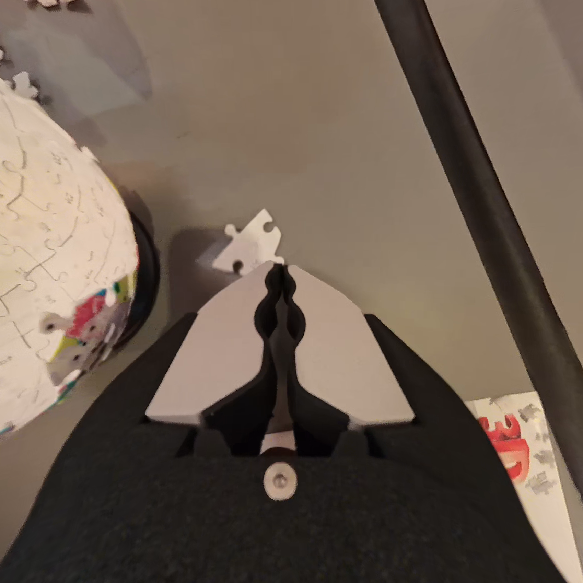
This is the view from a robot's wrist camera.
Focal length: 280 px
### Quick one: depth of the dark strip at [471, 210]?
143 millimeters.

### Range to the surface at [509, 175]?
142 millimeters.

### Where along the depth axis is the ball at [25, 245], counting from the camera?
70 millimeters.

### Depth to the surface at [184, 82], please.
153 millimeters.

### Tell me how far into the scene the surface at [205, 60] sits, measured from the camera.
153 millimeters.

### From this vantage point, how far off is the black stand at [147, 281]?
147 millimeters.

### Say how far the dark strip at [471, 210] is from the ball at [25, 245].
178 millimeters.

